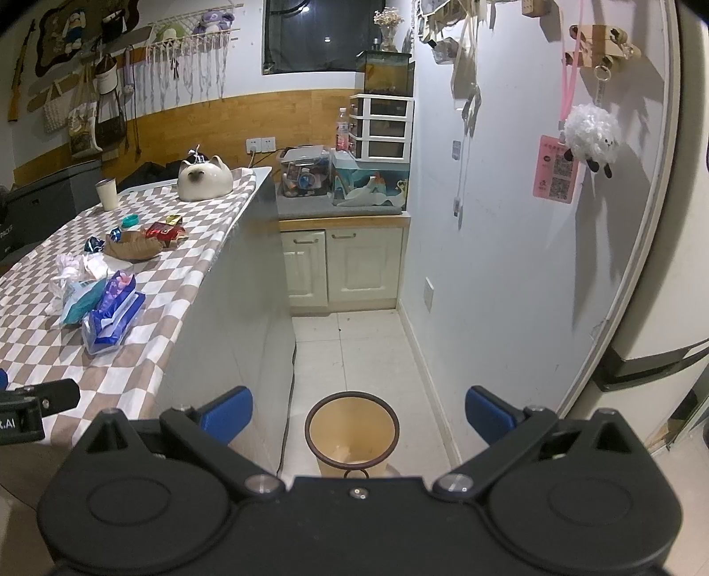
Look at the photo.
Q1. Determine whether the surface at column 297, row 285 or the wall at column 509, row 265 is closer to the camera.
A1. The wall at column 509, row 265.

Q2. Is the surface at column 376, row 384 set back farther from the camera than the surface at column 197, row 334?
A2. Yes.

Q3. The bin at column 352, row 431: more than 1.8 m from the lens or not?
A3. No.

